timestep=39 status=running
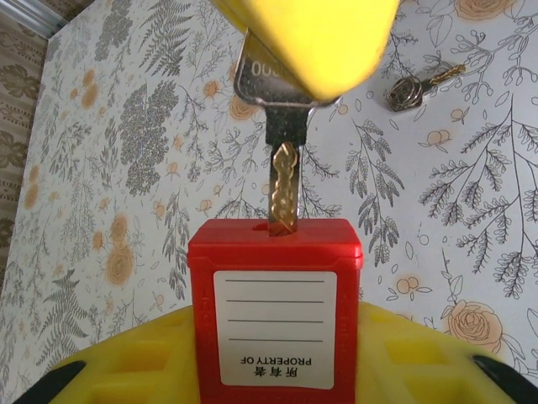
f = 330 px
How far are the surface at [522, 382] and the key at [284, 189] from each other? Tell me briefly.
Roughly 56 millimetres in a straight line.
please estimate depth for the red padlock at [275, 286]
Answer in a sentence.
I'd say 71 millimetres.
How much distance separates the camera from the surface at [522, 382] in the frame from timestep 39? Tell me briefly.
About 56 millimetres.
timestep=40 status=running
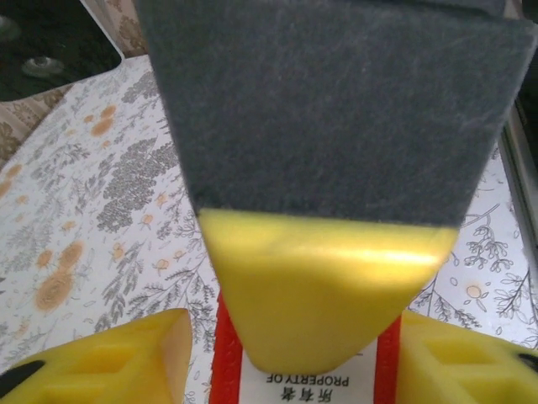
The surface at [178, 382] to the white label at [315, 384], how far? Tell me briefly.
Best guess: 37 millimetres.
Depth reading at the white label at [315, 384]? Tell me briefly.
71 millimetres from the camera.
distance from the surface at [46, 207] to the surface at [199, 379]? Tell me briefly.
approx 341 millimetres
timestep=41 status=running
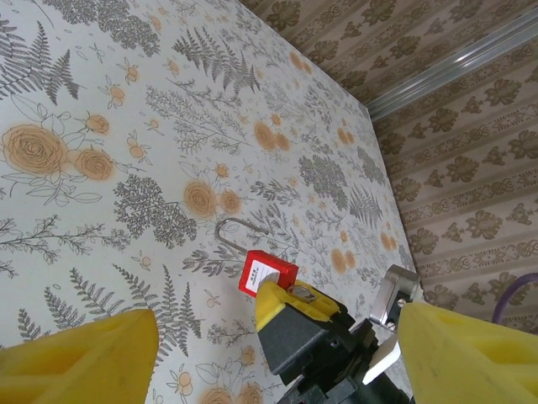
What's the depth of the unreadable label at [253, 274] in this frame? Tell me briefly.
Close to 292 millimetres.
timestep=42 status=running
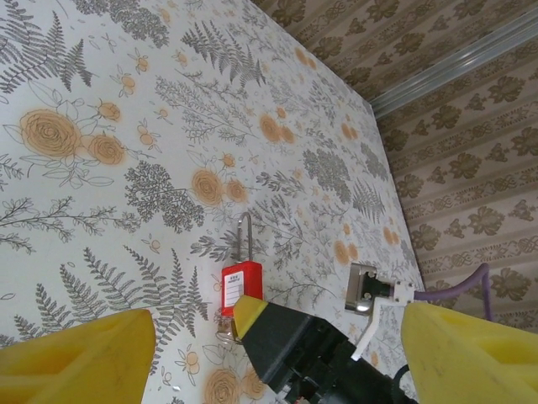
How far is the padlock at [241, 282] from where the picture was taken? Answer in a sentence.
I'd say 298 millimetres.
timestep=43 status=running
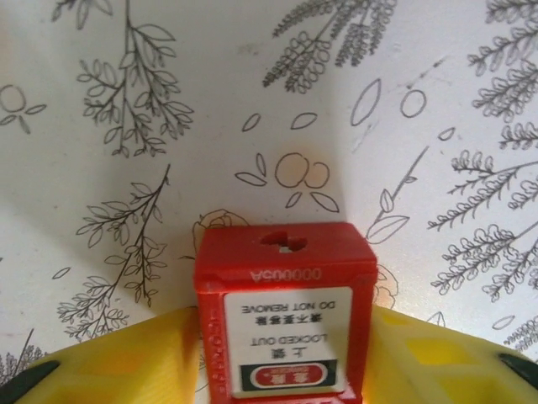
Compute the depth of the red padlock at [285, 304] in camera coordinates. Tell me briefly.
Close to 72 millimetres.
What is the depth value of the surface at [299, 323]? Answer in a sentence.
The surface at [299, 323] sits about 75 millimetres away.
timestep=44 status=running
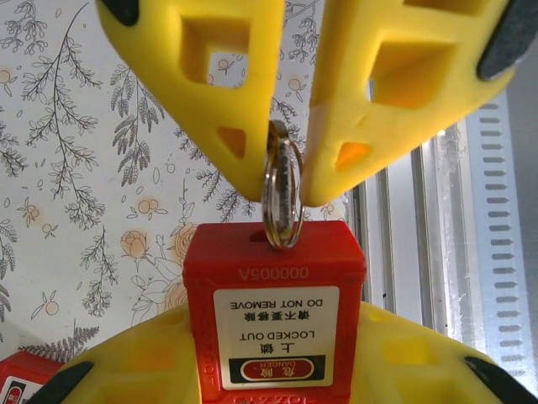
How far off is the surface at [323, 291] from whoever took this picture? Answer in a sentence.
That's 68 millimetres.
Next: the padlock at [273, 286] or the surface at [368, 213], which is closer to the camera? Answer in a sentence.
The padlock at [273, 286] is in front.
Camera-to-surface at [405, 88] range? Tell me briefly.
Depth: 58 millimetres.
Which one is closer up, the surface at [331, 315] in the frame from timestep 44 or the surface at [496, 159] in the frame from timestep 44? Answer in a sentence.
Pretty sure it's the surface at [331, 315] in the frame from timestep 44.
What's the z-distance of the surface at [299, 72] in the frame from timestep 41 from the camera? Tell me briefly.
Close to 650 millimetres.
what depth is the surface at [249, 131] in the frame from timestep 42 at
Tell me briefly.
Around 439 millimetres.
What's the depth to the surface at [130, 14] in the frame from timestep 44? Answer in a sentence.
The surface at [130, 14] in the frame from timestep 44 sits about 45 millimetres away.
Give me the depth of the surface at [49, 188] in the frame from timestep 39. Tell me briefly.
Close to 481 millimetres.
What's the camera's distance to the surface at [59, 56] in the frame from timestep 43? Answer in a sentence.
I'd estimate 69 millimetres.
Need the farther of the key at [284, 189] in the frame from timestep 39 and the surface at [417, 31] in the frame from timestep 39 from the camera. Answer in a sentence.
I'd go with the surface at [417, 31] in the frame from timestep 39.
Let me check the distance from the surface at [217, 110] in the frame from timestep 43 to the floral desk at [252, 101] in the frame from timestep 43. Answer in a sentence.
I get 8 millimetres.
